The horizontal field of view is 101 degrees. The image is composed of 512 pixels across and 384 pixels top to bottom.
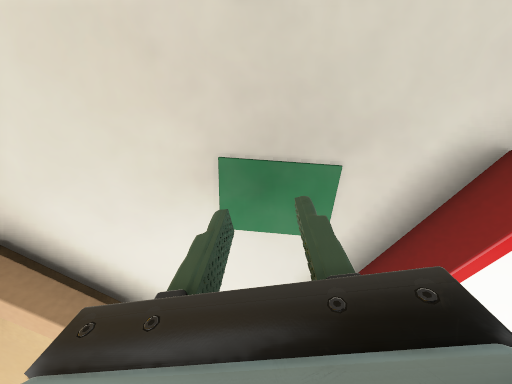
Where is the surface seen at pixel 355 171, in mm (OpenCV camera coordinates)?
(80, -16, 170)

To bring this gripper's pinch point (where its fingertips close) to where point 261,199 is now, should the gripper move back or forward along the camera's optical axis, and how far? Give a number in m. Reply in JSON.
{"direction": "forward", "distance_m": 0.034}

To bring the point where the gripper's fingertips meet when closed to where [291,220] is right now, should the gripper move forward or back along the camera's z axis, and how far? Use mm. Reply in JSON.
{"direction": "forward", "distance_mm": 40}

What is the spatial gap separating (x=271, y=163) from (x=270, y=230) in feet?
0.21

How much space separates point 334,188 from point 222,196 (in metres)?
0.10

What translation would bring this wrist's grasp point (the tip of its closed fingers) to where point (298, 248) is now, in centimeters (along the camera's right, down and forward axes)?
(3.6, 3.8, 5.5)

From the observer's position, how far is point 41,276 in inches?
8.80

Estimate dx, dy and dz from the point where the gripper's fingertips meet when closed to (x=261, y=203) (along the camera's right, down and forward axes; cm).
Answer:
(0.0, -0.6, 3.6)

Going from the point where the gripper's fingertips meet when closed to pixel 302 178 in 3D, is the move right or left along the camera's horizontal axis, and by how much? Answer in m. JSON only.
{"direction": "right", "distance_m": 0.033}

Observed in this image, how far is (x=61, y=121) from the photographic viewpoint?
17.4 centimetres

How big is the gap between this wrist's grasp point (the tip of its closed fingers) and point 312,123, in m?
0.08

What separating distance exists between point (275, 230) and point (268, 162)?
0.07 metres

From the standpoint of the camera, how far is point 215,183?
0.608 feet

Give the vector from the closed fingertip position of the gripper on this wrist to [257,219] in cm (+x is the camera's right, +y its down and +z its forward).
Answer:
(-0.4, 0.9, 4.3)

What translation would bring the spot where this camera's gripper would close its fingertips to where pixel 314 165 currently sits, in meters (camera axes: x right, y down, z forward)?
(0.041, -0.038, 0.017)

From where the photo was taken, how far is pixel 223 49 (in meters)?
0.14

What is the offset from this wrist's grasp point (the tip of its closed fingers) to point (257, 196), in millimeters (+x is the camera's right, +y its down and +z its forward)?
(-4, -13, 33)

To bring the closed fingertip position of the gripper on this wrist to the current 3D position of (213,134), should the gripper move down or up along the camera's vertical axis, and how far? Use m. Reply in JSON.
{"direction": "up", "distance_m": 0.062}

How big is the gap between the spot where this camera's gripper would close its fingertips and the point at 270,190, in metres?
0.04

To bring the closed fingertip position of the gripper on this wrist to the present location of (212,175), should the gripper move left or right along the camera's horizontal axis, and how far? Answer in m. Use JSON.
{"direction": "left", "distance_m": 0.042}
